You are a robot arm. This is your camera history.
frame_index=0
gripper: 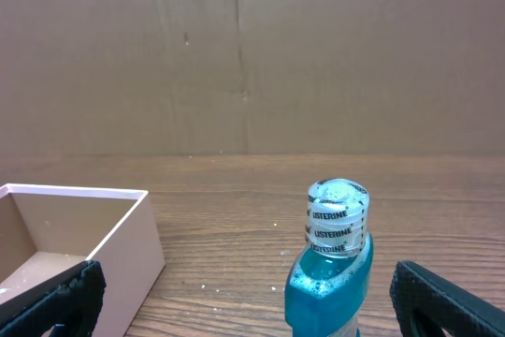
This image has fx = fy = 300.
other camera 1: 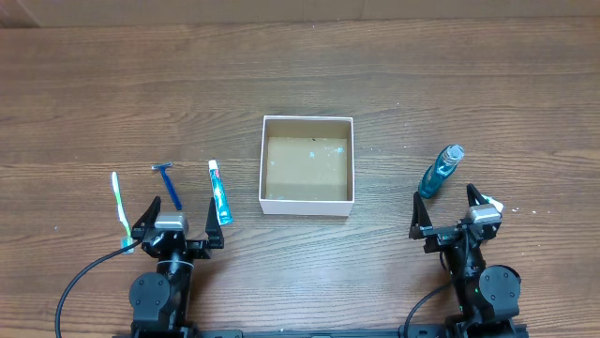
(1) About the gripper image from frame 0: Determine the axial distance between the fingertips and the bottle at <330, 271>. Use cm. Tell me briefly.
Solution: 4.8 cm or so.
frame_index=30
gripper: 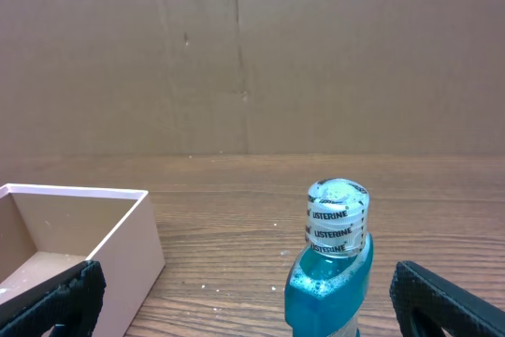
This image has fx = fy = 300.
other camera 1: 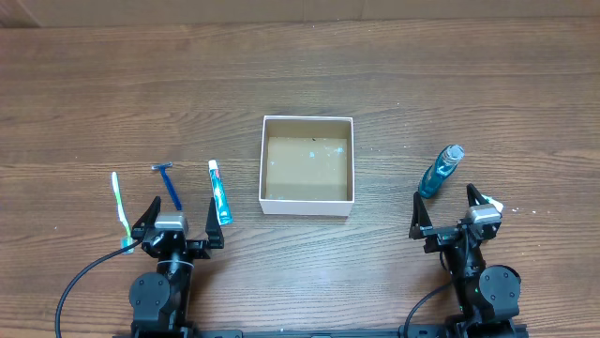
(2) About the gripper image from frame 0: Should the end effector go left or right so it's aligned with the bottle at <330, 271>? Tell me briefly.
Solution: I'd say right.
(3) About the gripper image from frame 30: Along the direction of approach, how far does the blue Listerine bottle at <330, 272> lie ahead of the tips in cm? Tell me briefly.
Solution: 4.7 cm more.
